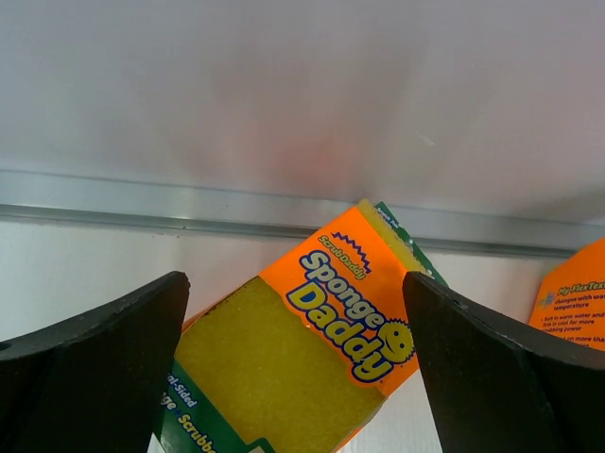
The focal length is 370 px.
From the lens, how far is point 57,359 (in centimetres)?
7.3

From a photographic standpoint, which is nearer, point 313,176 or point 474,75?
point 474,75

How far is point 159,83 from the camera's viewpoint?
0.14 metres

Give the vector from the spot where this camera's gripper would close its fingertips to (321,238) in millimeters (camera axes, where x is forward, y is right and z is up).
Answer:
(4, 12, 17)

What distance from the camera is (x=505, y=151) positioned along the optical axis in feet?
0.58

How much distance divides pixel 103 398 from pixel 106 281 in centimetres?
12.0

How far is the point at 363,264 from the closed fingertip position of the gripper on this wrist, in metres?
0.03

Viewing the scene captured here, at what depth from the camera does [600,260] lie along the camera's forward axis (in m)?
0.21

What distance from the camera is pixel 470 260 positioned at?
0.24m

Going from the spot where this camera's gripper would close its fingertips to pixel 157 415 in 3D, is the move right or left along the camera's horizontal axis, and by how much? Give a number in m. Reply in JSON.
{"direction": "left", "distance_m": 0.044}

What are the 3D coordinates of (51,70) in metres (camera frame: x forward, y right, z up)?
(0.133, -0.091, 0.058)

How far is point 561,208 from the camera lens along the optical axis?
0.792 feet

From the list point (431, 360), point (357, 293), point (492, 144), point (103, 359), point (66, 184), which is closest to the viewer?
point (103, 359)

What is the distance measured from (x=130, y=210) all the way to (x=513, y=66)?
195mm

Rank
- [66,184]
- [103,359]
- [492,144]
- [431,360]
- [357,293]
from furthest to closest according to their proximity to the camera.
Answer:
[66,184]
[492,144]
[357,293]
[431,360]
[103,359]

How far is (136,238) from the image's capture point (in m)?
0.20

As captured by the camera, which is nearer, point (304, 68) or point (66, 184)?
point (304, 68)

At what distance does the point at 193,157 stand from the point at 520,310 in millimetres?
221

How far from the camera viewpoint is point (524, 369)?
0.07 metres

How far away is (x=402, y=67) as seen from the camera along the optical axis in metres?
0.13

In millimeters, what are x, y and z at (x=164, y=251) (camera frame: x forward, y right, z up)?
(205, -77, -12)

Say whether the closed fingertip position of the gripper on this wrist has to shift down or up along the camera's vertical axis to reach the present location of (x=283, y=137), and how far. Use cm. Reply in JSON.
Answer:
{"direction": "up", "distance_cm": 6.3}

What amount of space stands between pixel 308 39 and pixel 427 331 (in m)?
0.10

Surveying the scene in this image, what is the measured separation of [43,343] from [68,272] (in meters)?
0.13

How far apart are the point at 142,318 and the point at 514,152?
17.7 cm

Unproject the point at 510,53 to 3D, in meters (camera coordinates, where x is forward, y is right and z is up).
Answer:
(0.120, 0.069, 0.058)
